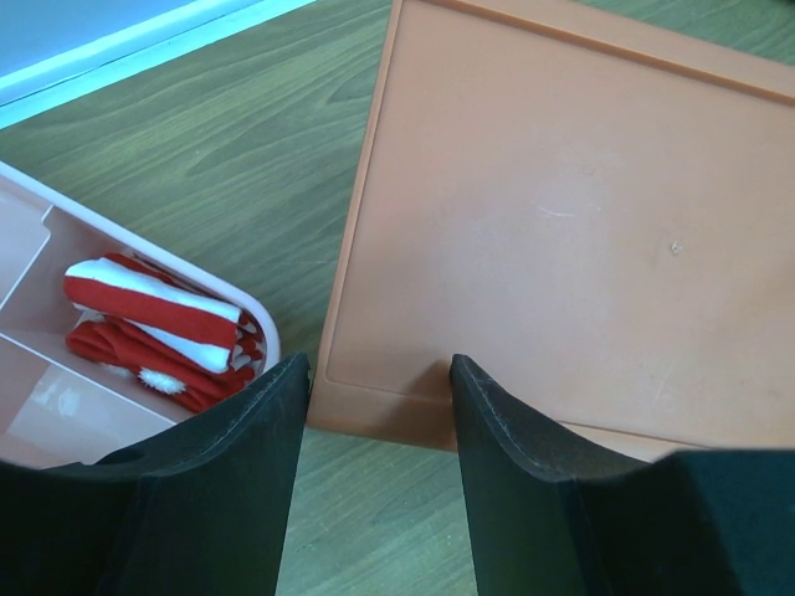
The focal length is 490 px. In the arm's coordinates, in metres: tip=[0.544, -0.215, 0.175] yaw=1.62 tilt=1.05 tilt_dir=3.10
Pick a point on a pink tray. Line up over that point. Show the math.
Pink tray: at (67, 410)
Spot straight below the gripper: (380, 365)
Gap right in the image ≈ -0.157 m
Gap up in the image ≈ -0.018 m
Image right, in the arm's axes = (cos(yaw), sin(yaw)) = (cos(1.62), sin(1.62)) = (-0.049, 0.999)
Image up, in the arm's axes = (-sin(yaw), cos(yaw)) = (-0.999, -0.049)
Move = gap right · image right + gap up · image up = -0.157 · (-0.049, 0.999) + (-0.018) · (-0.999, -0.049) = (0.026, -0.156) m
New position = tip + move = (0.544, -0.215) + (0.026, -0.156) = (0.570, -0.371) m
Distance to move = √(0.026² + (-0.156)²) = 0.158 m
Lined up before the move (within 0.02 m)? 0.158 ≥ 0.02, so no
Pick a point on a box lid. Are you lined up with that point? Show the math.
Box lid: at (573, 207)
Spot straight below the gripper: (380, 365)
Gap right in the image ≈ 0.067 m
Gap up in the image ≈ 0.054 m
Image right, in the arm's axes = (cos(yaw), sin(yaw)) = (cos(1.62), sin(1.62)) = (-0.049, 0.999)
Image up, in the arm's axes = (-sin(yaw), cos(yaw)) = (-0.999, -0.049)
Move = gap right · image right + gap up · image up = 0.067 · (-0.049, 0.999) + 0.054 · (-0.999, -0.049) = (-0.057, 0.064) m
New position = tip + move = (0.544, -0.215) + (-0.057, 0.064) = (0.487, -0.151) m
Distance to move = √((-0.057)² + 0.064²) = 0.086 m
Lined up (within 0.02 m)? 0.086 ≥ 0.02, so no
